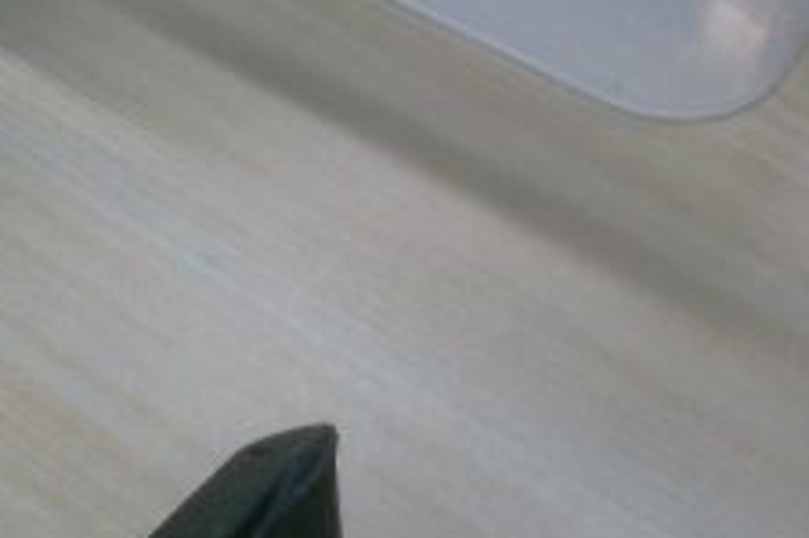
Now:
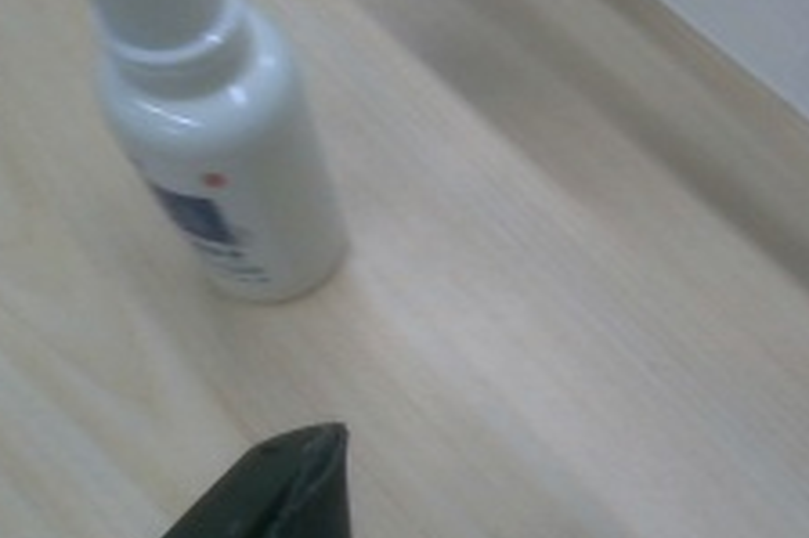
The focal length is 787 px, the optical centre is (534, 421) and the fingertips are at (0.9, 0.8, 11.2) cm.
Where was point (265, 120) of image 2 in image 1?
out of view
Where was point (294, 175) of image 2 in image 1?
out of view
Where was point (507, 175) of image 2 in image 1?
[24, 97]
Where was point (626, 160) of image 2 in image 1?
[164, 58]
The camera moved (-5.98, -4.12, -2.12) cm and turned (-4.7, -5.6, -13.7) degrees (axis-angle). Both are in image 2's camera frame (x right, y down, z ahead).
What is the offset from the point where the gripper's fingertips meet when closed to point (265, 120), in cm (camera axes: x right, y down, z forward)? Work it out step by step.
Same point in image 1: out of view, so can't triangulate
Depth by eye ≈ 11.9 cm
Right of the camera = (x - centre x) · depth / focal length = (265 - 534) · 11.9 / 787 = -4.1 cm
Down from the camera = (y - centre y) · depth / focal length = (120 - 421) · 11.9 / 787 = -4.6 cm
From the fingertips = (right, down, depth) - fingertips = (-4.1, -4.6, 11.9) - (0.9, 0.8, 11.2) = (-5.0, -5.4, 0.7) cm
Between the fingers? no
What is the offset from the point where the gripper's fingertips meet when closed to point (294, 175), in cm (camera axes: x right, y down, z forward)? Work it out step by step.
Same point in image 1: out of view, so can't triangulate
Depth by eye ≈ 13.2 cm
Right of the camera = (x - centre x) · depth / focal length = (294 - 534) · 13.2 / 787 = -4.0 cm
Down from the camera = (y - centre y) · depth / focal length = (175 - 421) · 13.2 / 787 = -4.1 cm
From the fingertips = (right, down, depth) - fingertips = (-4.0, -4.1, 13.2) - (0.9, 0.8, 11.2) = (-4.9, -4.9, 2.0) cm
Between the fingers? no
